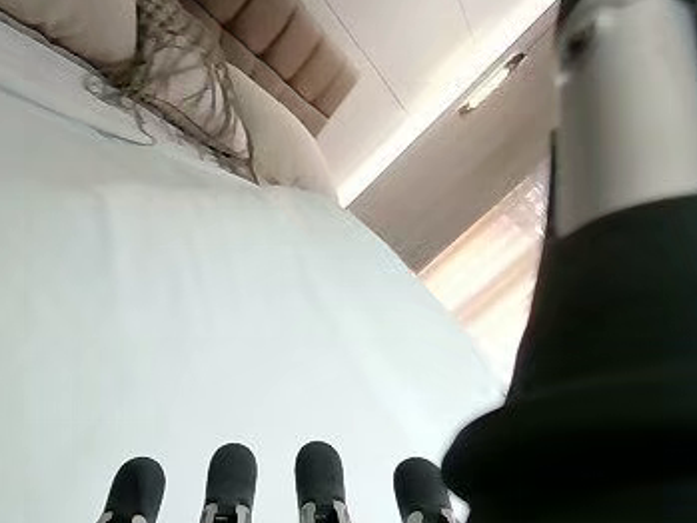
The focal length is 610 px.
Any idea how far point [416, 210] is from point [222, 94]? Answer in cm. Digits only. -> 177.1
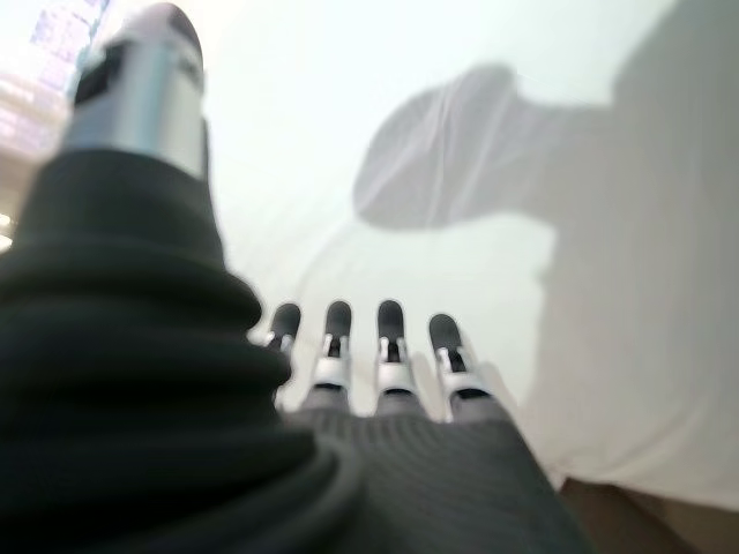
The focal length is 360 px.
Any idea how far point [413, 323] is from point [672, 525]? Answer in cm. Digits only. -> 20.7
